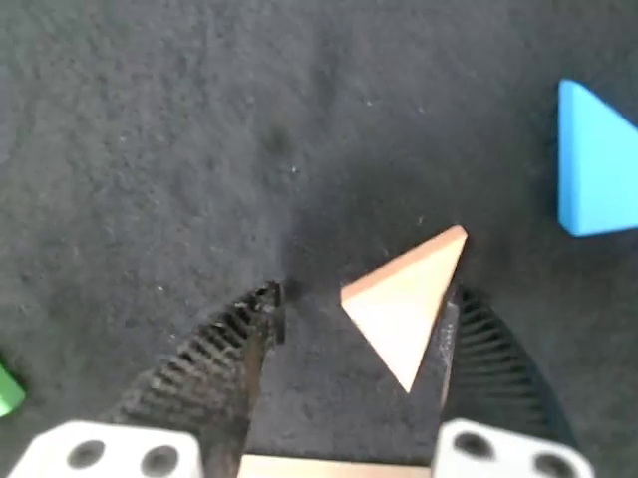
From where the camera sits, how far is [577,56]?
3.96 inches

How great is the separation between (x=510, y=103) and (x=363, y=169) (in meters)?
0.037

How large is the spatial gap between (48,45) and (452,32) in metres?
0.094

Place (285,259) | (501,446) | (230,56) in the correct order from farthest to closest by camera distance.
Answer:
(285,259) > (230,56) > (501,446)

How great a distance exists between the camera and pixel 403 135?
11.1 centimetres

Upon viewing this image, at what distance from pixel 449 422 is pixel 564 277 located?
0.065m

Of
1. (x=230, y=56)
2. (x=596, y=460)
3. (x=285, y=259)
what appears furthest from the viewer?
(x=596, y=460)

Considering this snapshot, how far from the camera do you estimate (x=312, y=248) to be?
12.5 centimetres

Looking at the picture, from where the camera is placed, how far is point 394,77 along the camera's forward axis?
105 millimetres

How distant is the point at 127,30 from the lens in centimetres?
10.5

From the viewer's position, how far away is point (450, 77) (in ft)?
0.343

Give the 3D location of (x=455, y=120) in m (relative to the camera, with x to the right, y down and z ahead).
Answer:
(0.034, -0.027, 0.108)

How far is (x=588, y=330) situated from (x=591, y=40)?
0.077 metres

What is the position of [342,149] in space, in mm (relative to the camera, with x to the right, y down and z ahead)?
(7, -21, 113)

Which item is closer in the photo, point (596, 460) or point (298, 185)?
point (298, 185)

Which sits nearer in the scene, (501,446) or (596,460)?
(501,446)

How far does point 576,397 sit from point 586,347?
1.9 centimetres

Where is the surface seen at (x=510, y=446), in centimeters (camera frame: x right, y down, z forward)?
(3.3, 3.6, 7.5)

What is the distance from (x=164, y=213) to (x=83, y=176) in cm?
2.3

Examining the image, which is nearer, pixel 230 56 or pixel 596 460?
pixel 230 56

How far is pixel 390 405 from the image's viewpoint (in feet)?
0.476

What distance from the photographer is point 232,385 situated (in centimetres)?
9.0

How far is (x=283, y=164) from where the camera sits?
0.116m
